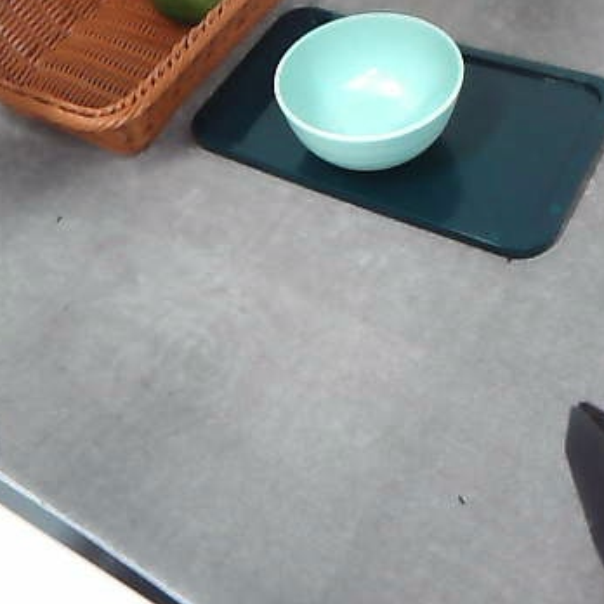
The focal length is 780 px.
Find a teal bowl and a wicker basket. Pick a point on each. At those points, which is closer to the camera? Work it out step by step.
Teal bowl: pixel (367, 87), depth ~ 54.6 cm
Wicker basket: pixel (66, 44), depth ~ 64.3 cm
Comparison: 54.6 < 64.3
Answer: teal bowl
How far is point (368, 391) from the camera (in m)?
0.429
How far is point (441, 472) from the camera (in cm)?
39.6
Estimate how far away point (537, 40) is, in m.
0.578
